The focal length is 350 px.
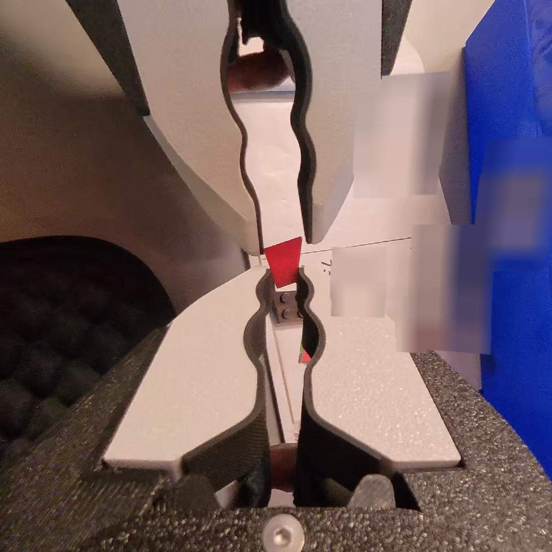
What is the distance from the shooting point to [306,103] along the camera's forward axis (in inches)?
4.09

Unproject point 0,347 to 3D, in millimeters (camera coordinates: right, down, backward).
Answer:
(-103, 28, -136)

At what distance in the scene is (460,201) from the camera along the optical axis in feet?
0.722

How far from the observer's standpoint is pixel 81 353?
0.463 ft

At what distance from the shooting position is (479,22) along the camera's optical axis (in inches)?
9.15

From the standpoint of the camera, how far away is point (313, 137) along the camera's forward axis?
0.354 ft

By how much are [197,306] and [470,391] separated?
0.074m

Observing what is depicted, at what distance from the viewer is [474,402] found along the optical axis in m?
0.072

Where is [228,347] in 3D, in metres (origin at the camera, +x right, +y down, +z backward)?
(-0.012, 0.018, -0.088)

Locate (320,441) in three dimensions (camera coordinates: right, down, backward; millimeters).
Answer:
(9, 34, -70)

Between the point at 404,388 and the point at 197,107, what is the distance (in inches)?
3.57

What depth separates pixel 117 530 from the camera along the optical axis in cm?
4.9

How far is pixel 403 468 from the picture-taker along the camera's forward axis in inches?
2.38

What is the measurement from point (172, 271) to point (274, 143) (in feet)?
0.296

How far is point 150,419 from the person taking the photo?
7.0 cm
